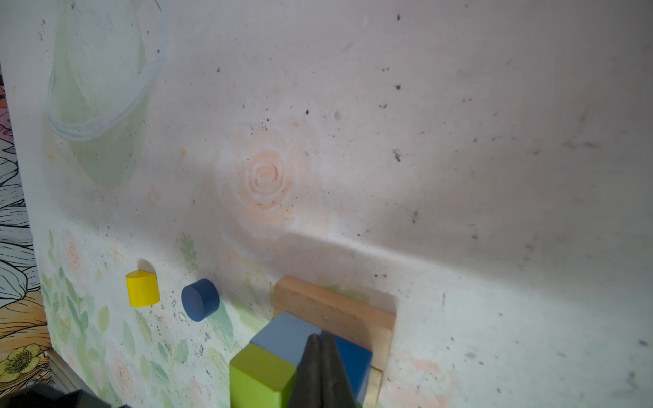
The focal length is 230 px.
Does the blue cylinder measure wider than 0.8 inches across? yes
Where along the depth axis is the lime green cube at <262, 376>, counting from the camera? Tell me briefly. The depth is 4.0 inches.
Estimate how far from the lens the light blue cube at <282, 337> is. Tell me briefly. It's 5.0 inches away.
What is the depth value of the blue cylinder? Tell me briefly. Its depth is about 7.3 inches.
